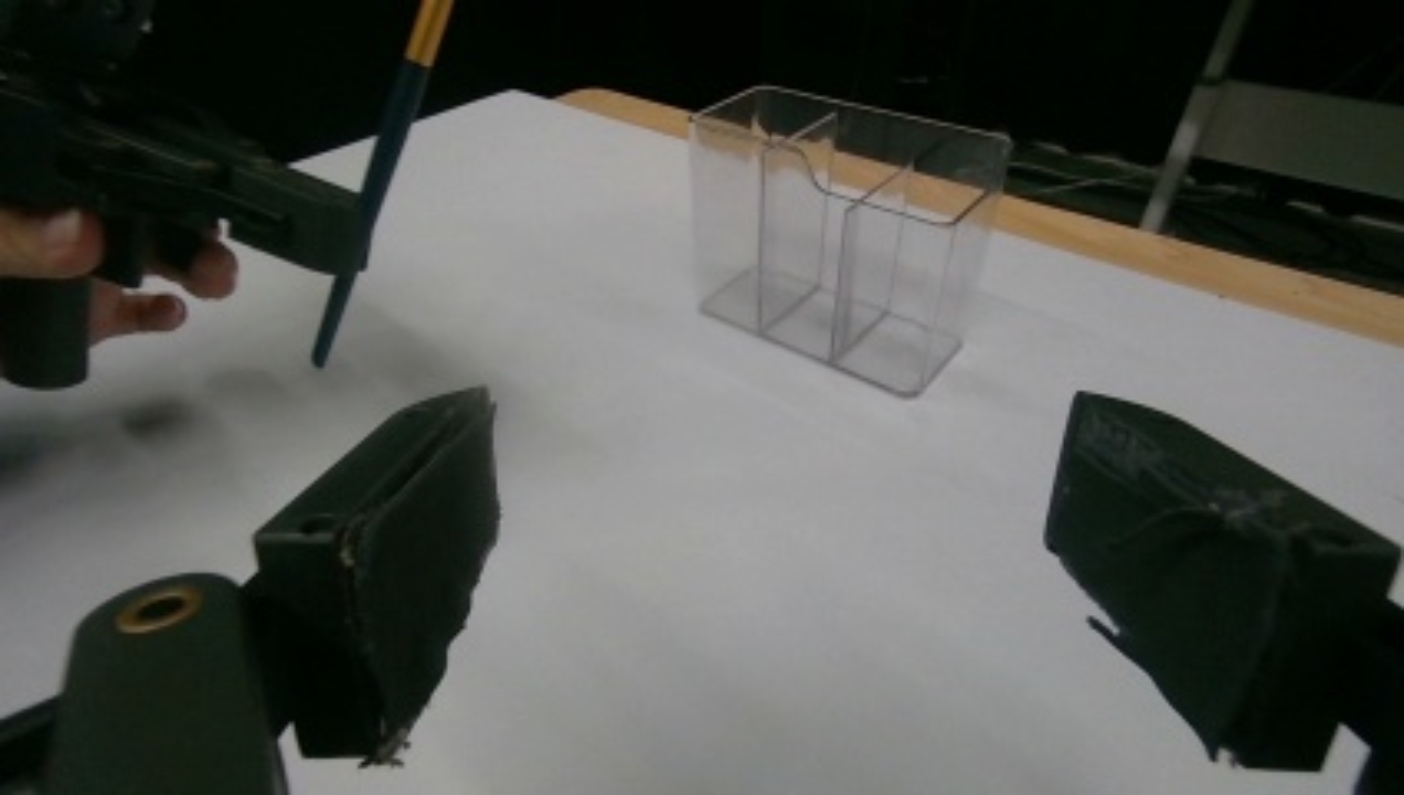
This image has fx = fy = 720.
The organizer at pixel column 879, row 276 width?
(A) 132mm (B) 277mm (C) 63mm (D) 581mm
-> A
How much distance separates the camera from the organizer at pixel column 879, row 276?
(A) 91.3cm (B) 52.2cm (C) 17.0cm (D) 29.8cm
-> D
